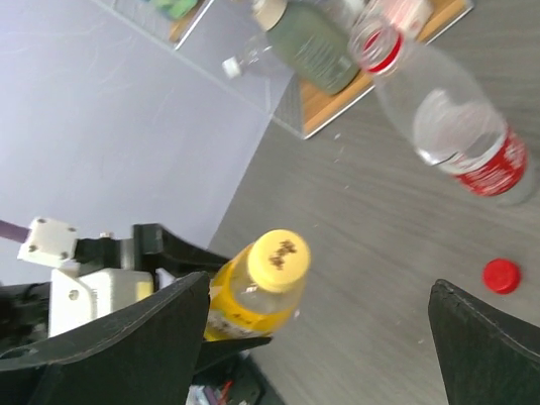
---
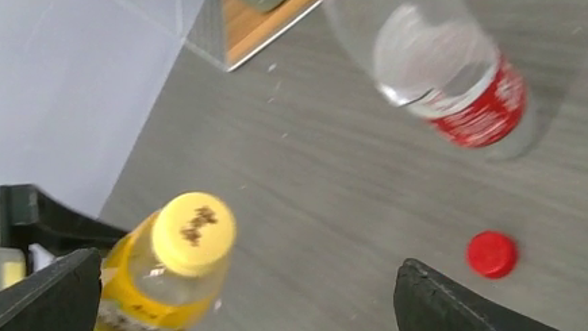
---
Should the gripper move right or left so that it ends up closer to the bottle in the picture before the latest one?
right
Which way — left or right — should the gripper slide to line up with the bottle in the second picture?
right
